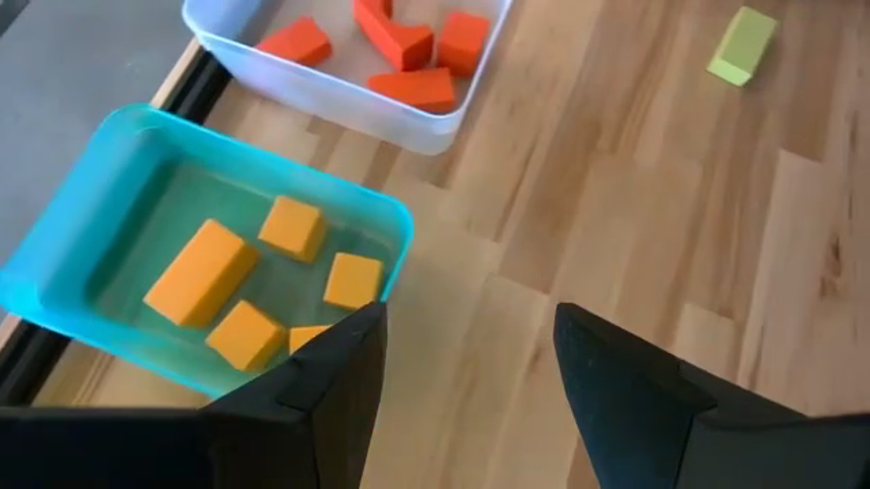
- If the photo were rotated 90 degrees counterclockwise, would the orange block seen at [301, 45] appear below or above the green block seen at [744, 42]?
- below
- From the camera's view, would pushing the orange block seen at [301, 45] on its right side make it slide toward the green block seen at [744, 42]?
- no
